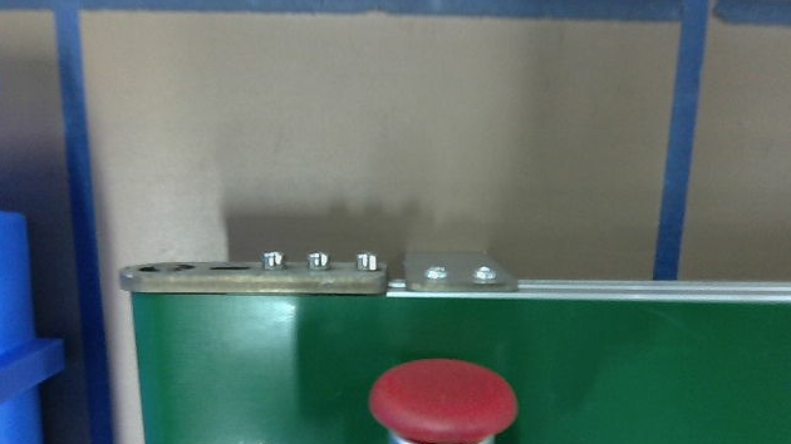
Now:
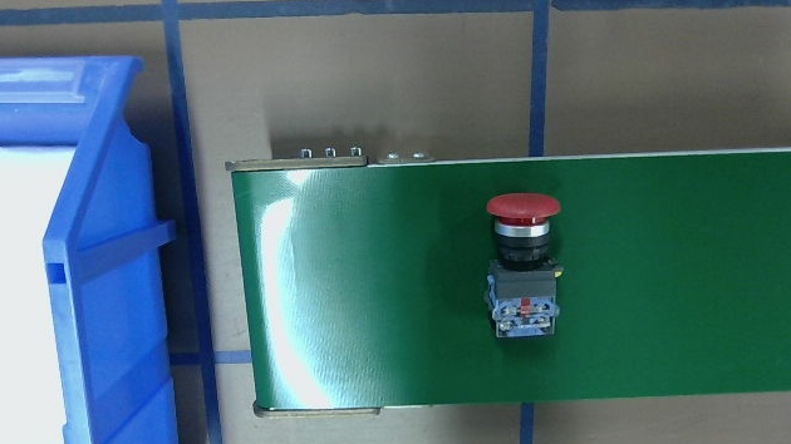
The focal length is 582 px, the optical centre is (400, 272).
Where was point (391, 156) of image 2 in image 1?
[433, 274]
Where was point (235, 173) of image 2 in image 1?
[136, 295]
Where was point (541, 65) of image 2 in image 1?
[687, 115]
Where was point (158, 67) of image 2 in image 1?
[44, 88]
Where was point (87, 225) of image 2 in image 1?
out of view
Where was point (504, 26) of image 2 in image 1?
[628, 47]
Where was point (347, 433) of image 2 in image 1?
out of view
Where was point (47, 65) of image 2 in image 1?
out of view
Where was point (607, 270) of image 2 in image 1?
out of view
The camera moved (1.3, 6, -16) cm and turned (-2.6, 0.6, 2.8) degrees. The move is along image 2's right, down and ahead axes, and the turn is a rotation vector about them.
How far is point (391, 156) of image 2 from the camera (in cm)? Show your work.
Same point in image 1: (433, 274)
Lens distortion: small
Corrected for the turn = (433, 274) rotated by (2.6, -0.6, -2.8) degrees = (426, 246)
Shift in y = 246 − 156 = 90 px
Pixels from centre = 246 − 272 = -26 px
Depth = (focal length × move down − pixels from centre × move ahead) / shift = (582 × 6 − (-26) × (-16)) / 90 = (3492 − 416) / 90 = 3076 / 90 = 34.2 cm
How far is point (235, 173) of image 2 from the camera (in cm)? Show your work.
Same point in image 1: (136, 295)
Lens distortion: small
Corrected for the turn = (136, 295) rotated by (2.6, -0.6, -2.8) degrees = (130, 282)
Shift in y = 282 − 173 = 109 px
Pixels from centre = 282 − 272 = 10 px
Depth = (focal length × move down − pixels from centre × move ahead) / shift = (582 × 6 − 10 × (-16)) / 109 = (3492 − (-160)) / 109 = 3652 / 109 = 33.5 cm
